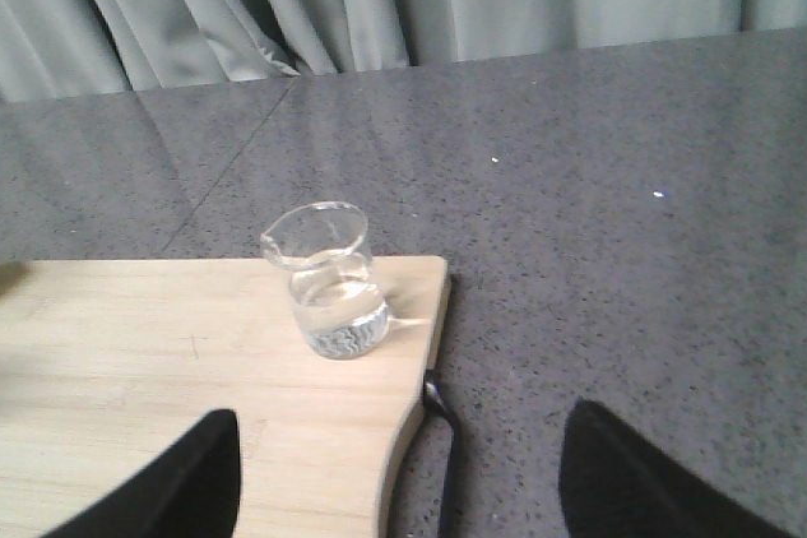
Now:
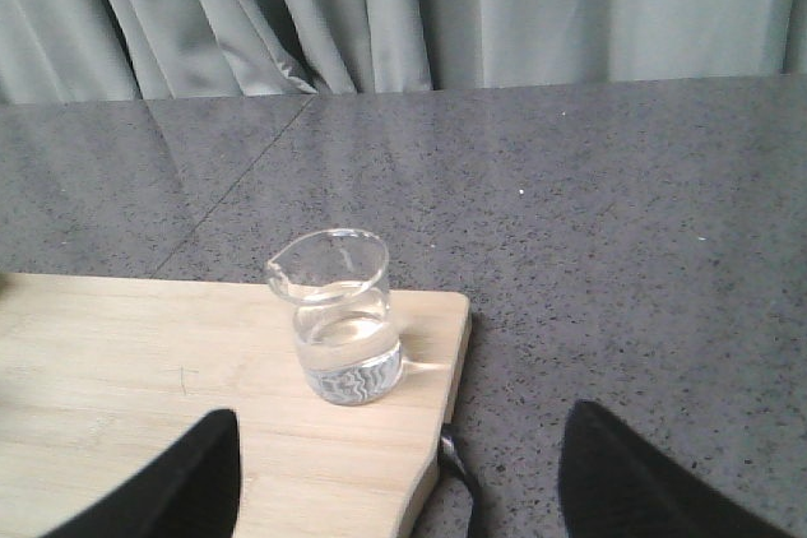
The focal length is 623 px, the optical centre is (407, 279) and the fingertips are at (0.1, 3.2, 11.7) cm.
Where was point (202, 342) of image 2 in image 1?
[208, 312]
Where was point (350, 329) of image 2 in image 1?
[339, 291]
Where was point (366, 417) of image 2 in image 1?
[357, 368]
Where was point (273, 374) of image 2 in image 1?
[274, 336]
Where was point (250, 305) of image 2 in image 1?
[250, 277]
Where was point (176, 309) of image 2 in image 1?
[183, 285]
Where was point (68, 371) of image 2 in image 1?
[91, 345]
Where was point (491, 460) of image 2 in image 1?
[470, 400]
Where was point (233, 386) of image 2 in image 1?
[240, 349]
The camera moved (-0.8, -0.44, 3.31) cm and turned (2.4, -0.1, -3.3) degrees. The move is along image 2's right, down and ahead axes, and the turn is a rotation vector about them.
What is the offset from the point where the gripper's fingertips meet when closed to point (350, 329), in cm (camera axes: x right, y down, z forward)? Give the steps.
Match in image 1: (339, 291)
Lens distortion: small
With the camera's turn undone = (339, 291) rotated by (-2.4, 0.1, 3.3) degrees = (339, 313)
Disparity in y = 313 - 329 = -16 px
Pixels from centre = 313 - 279 = 34 px
Depth = (focal length * move down - pixels from centre * move ahead) / disparity = (623 * (-0.44) - 34 * 3.31) / (-16) = (-274.12 - 112.54) / (-16) = -386.66 / (-16) = 24.2 cm
Right of the camera = (x - centre x) * depth / focal length = (350 - 407) * 24.2 / 623 = -2.2 cm
Down from the camera = (y - centre y) * depth / focal length = (329 - 279) * 24.2 / 623 = 1.9 cm
From the fingertips = (right, down, depth) - fingertips = (-2.2, 1.9, 24.2) - (0.1, 3.2, 11.7) = (-2.3, -1.3, 12.5) cm
Between the fingers? no
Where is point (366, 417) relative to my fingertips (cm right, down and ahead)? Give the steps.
Match in image 1: (357, 368)
Lens distortion: small
With the camera's turn undone = (357, 368) rotated by (-2.4, 0.1, 3.3) degrees = (352, 392)
Disparity in y = 392 - 417 = -25 px
Pixels from centre = 392 - 279 = 113 px
Depth = (focal length * move down - pixels from centre * move ahead) / disparity = (623 * (-0.44) - 113 * 3.31) / (-25) = (-274.12 - 374.03) / (-25) = -648.15 / (-25) = 25.9 cm
Right of the camera = (x - centre x) * depth / focal length = (366 - 407) * 25.9 / 623 = -1.7 cm
Down from the camera = (y - centre y) * depth / focal length = (417 - 279) * 25.9 / 623 = 5.7 cm
From the fingertips = (right, down, depth) - fingertips = (-1.7, 5.7, 25.9) - (0.1, 3.2, 11.7) = (-1.8, 2.5, 14.2) cm
Between the fingers? no
